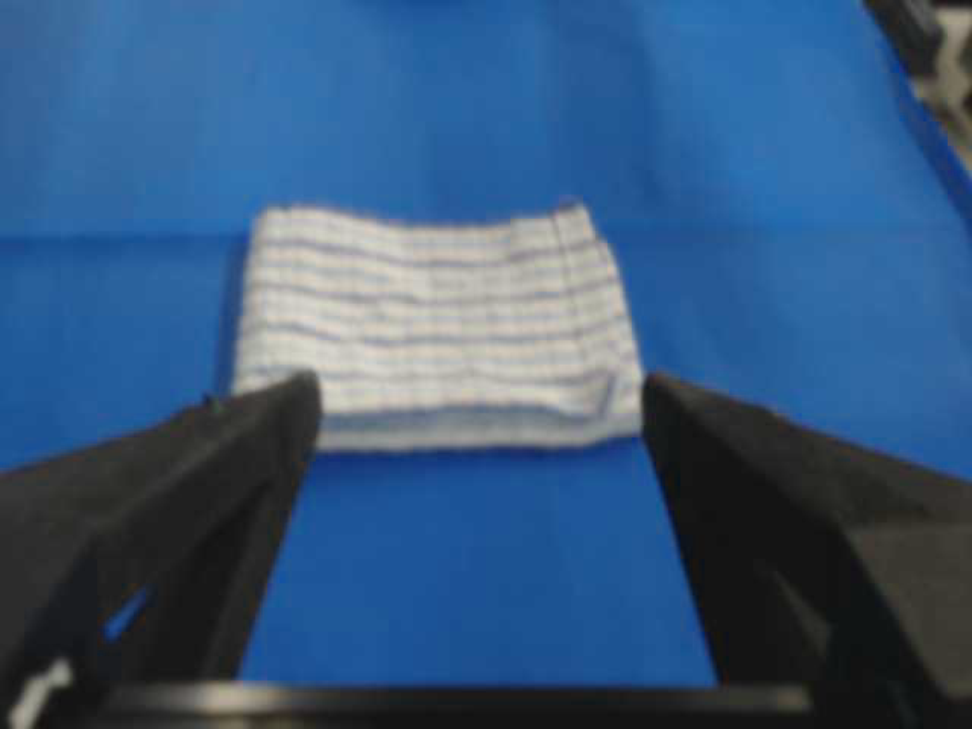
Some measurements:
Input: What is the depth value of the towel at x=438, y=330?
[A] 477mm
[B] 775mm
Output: A
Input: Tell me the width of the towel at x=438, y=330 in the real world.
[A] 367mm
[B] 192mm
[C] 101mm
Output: B
